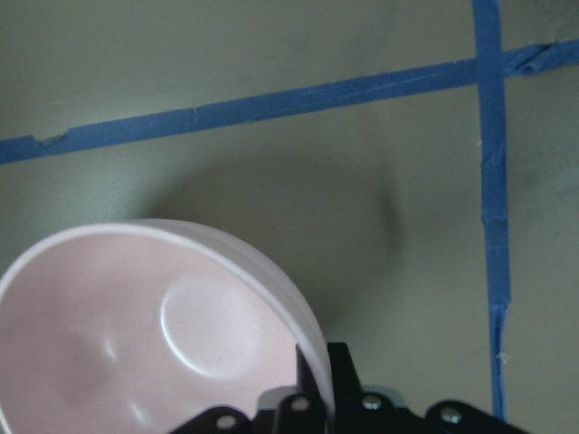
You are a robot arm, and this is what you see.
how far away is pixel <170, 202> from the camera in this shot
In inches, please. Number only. 7.3
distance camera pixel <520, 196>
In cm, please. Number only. 17.8
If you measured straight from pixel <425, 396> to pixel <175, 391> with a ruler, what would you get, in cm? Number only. 11.7
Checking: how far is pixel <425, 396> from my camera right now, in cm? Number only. 20.3
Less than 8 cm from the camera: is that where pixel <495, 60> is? no
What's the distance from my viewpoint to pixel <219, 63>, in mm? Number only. 171
